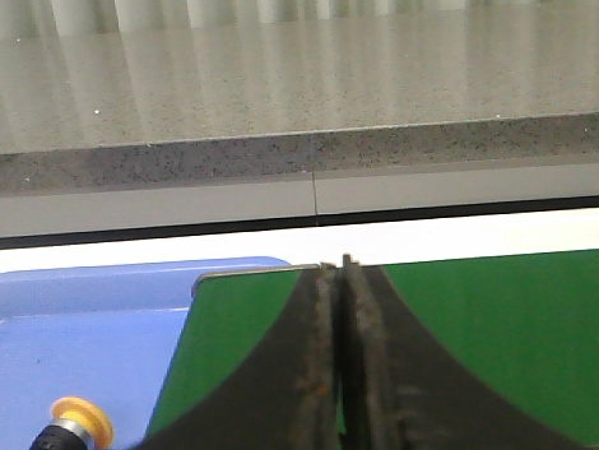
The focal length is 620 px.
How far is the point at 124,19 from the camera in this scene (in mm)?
1116

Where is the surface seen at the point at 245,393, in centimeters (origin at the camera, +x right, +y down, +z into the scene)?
(-0.6, 1.9, 7.4)

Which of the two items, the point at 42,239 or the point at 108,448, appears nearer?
the point at 108,448

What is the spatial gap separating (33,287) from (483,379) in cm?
35.5

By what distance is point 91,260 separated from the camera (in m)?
0.58

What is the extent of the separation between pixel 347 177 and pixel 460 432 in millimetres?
522

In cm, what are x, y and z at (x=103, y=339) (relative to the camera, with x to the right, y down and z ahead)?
(-14.0, 8.2, 47.4)

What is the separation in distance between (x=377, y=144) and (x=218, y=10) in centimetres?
66.3

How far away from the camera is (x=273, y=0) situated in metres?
1.07

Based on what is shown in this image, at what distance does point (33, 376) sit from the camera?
0.45 m

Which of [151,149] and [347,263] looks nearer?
[347,263]

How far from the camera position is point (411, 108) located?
0.59 metres

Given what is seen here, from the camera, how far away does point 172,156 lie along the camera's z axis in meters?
0.57

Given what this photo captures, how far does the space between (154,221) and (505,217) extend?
13.07 inches

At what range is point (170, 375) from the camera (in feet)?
1.08

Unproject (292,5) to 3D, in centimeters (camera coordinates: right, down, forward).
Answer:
(-1.3, -39.3, 109.6)

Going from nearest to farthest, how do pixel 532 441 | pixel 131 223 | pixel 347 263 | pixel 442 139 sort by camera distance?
pixel 532 441 < pixel 347 263 < pixel 442 139 < pixel 131 223

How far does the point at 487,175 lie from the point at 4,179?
0.44m

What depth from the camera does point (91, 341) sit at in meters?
0.47

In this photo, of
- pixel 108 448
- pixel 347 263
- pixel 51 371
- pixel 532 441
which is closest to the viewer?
pixel 532 441

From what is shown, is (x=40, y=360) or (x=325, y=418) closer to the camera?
(x=325, y=418)

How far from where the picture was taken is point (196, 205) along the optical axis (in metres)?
0.60

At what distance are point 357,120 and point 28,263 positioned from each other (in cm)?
32.7
